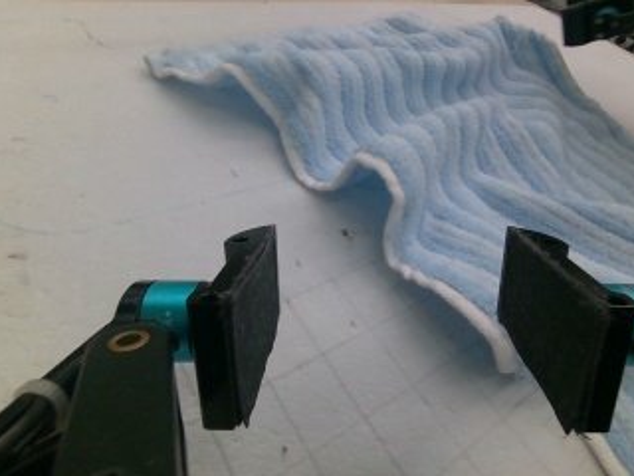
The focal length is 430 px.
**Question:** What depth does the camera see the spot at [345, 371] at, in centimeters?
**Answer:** roughly 13.3 centimeters

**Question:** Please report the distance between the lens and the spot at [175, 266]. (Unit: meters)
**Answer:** roughly 0.151 meters

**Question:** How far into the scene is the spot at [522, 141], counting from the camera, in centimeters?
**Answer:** roughly 23.5 centimeters

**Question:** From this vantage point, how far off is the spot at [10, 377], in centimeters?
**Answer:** roughly 11.6 centimeters

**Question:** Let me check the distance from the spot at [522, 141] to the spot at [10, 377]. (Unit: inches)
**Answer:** roughly 9.7 inches

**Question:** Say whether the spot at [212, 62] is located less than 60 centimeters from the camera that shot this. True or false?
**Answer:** true

